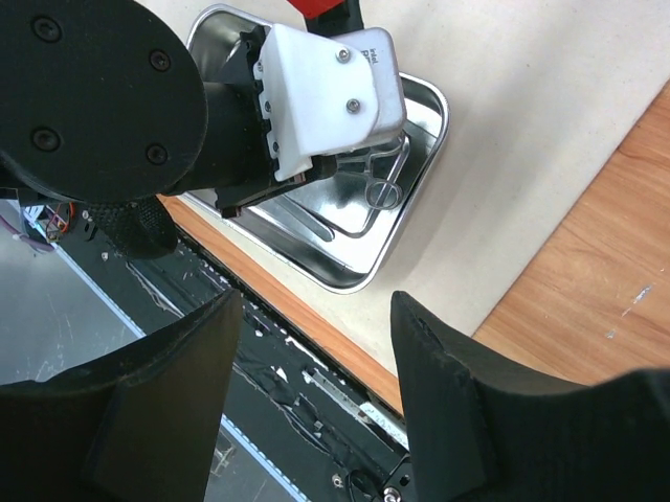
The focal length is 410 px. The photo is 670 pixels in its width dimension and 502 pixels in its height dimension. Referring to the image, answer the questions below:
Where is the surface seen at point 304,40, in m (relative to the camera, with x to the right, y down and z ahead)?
(-0.011, -0.080, 0.155)

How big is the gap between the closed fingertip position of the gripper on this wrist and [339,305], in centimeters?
20.0

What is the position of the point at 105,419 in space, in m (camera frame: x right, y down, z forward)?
(-0.034, 0.026, 0.061)

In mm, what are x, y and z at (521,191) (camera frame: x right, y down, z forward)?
(132, -39, 283)

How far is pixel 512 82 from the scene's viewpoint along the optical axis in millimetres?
281

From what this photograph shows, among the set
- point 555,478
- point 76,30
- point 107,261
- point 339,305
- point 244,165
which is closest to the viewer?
point 555,478

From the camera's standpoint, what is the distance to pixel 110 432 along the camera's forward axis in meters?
0.062

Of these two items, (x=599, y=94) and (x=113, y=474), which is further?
(x=599, y=94)

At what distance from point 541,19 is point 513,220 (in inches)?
5.35

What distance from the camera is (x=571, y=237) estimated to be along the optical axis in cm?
27.4

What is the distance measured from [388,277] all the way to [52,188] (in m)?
0.254

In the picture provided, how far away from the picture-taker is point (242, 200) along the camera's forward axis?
0.231m

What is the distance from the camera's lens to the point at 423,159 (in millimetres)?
310

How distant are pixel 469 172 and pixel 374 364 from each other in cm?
17.2

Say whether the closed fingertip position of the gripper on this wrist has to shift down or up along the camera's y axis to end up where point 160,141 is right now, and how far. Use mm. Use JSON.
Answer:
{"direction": "up", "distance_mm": 52}

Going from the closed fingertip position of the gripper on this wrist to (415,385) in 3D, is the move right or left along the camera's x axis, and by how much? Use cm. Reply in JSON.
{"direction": "right", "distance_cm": 2.8}

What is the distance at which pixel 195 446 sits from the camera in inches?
3.97

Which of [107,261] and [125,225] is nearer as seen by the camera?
[125,225]

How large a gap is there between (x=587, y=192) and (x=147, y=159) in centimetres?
27.0

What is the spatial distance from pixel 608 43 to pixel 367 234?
20.4 centimetres

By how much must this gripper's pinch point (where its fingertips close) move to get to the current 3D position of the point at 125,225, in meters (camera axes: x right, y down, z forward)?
(-0.075, -0.029, 0.011)

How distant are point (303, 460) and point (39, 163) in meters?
0.352

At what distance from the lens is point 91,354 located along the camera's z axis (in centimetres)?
49.6

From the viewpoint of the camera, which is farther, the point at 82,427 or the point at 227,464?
the point at 227,464

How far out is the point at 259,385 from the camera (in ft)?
1.286

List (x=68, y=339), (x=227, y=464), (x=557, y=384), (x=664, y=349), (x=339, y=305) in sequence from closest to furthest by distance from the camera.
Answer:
(x=557, y=384) < (x=664, y=349) < (x=339, y=305) < (x=227, y=464) < (x=68, y=339)

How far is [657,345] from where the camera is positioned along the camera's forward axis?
25.8cm
